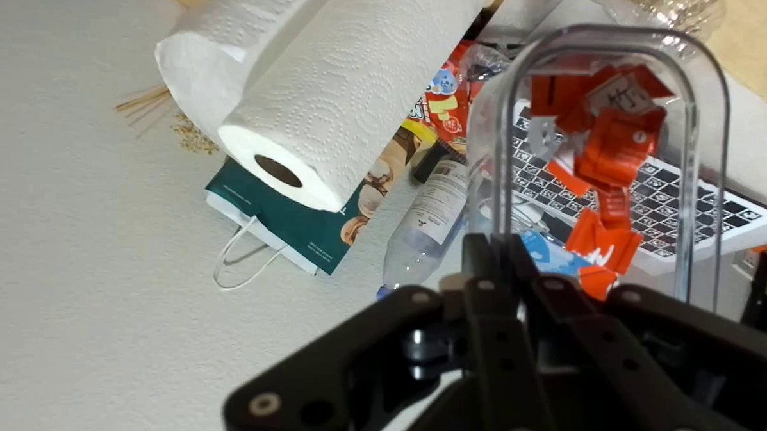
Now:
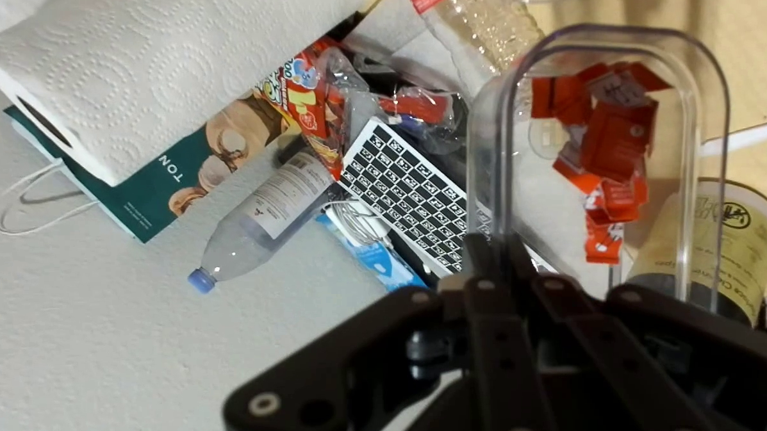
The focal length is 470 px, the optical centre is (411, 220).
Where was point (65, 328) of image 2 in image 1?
hidden
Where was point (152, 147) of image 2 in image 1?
[361, 169]
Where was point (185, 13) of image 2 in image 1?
[365, 47]
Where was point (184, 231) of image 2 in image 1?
[353, 260]
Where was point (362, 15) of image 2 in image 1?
[490, 10]
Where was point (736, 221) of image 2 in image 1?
out of view
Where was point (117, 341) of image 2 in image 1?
hidden
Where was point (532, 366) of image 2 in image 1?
on the gripper
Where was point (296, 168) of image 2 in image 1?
[442, 176]
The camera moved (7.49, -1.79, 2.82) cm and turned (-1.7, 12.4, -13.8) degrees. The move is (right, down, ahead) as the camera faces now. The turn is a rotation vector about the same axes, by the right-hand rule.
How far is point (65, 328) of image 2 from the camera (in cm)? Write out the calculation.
In image 1: hidden, so can't triangulate
Depth ≈ 64.3 cm
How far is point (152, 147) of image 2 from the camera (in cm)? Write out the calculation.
In image 1: (361, 169)
Lens distortion: small
With the camera's turn undone = (361, 169) rotated by (1.7, -12.4, 13.8) degrees = (271, 129)
Parallax in x = 271 - 152 = 119 px
Pixels from centre = 271 - 411 = -140 px
Depth = (focal length * move right - pixels from centre * move ahead) / parallax = (470 * 7.49 - (-140) * 2.82) / 119 = (3520.3 - (-394.8)) / 119 = 3915.1 / 119 = 32.9 cm
